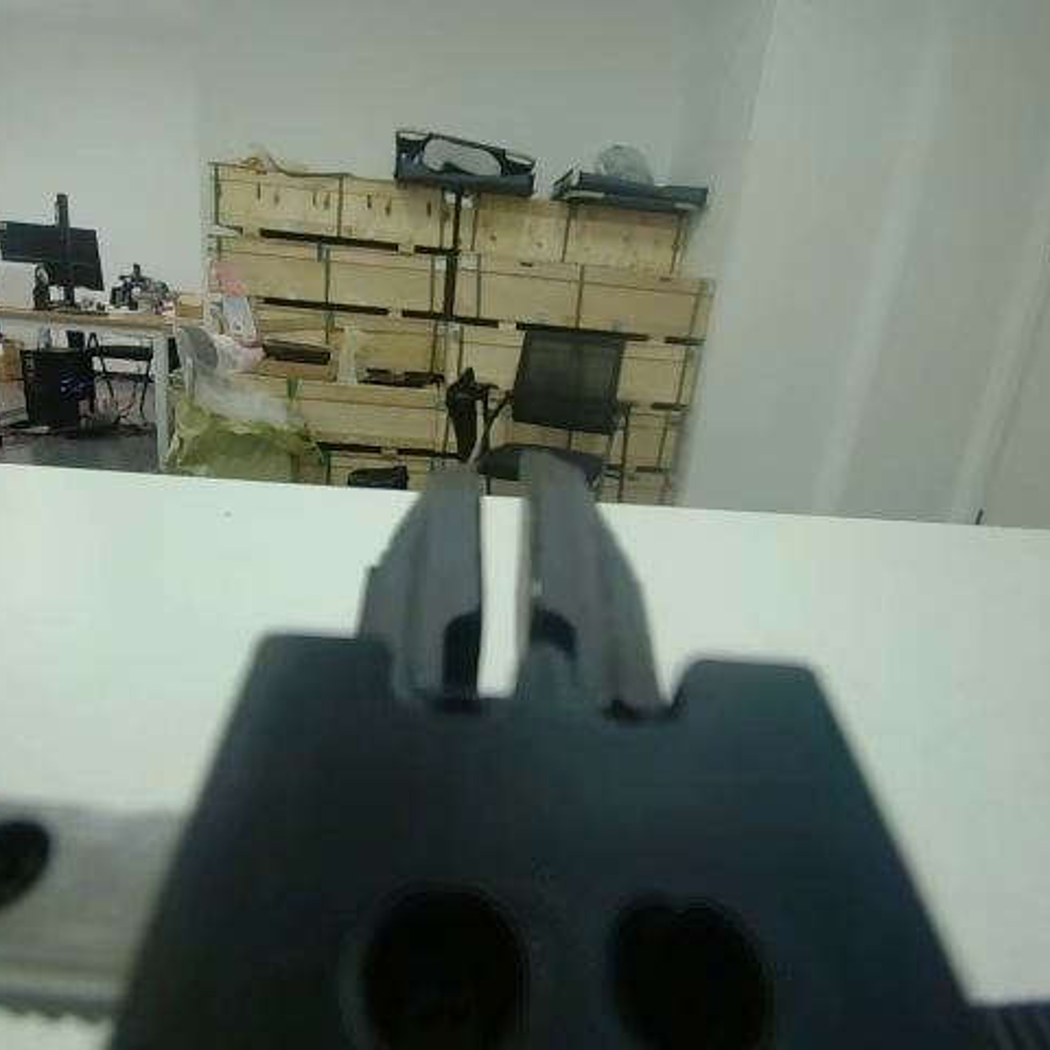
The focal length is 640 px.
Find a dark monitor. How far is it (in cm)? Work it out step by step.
Location: (29, 241)
Edges: (0, 249), (100, 260)
Size in pixels = √((100 - 0)² + (260 - 249)²) = 101 px
Actual size ≈ 47.3 cm
Depth = focal length · actual size / size in pixels = 640 · 47.3 / 101 = 299.7 cm
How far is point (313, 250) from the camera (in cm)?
265.2
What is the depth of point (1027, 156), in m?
2.29
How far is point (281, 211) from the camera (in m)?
2.62
